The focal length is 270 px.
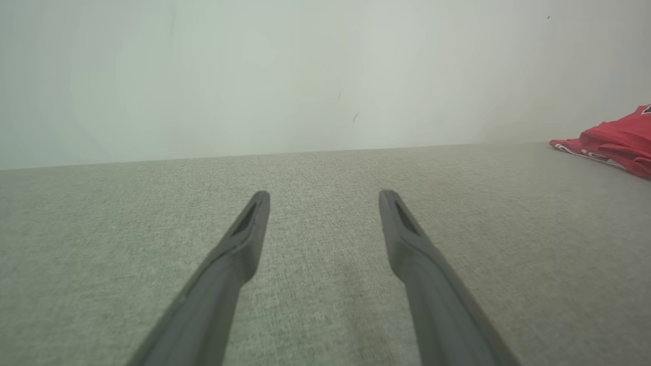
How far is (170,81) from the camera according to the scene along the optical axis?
0.373 m

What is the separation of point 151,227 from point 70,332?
60mm

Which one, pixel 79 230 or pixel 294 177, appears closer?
pixel 79 230

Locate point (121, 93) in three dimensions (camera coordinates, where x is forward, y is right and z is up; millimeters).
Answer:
(361, -281, 124)

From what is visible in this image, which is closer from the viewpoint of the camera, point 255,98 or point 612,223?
point 612,223

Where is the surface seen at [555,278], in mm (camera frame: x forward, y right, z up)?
(127, 112, -47)

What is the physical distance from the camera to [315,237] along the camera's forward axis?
142 mm

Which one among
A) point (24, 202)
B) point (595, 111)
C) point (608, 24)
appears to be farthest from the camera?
point (595, 111)

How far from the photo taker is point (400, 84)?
48.0cm

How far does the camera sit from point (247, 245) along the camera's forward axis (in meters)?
0.080

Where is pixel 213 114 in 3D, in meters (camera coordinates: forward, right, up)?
(0.409, -0.171, 0.105)

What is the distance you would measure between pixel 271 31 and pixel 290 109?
0.369 ft

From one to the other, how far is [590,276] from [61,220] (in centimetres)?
28.2

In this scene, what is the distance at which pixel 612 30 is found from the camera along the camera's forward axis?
56.5 centimetres

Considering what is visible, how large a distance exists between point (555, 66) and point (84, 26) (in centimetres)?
82.7

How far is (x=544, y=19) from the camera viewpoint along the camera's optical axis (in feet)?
1.665

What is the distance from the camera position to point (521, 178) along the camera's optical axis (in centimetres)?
22.7

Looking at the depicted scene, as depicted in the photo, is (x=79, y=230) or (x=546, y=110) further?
(x=546, y=110)

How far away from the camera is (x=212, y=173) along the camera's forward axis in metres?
0.200

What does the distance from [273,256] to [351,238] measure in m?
0.042

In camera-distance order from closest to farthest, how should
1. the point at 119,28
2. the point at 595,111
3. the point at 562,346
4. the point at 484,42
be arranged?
the point at 562,346 → the point at 119,28 → the point at 484,42 → the point at 595,111

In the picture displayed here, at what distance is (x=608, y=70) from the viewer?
61.3 centimetres

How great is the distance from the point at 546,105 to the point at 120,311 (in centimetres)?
79.9
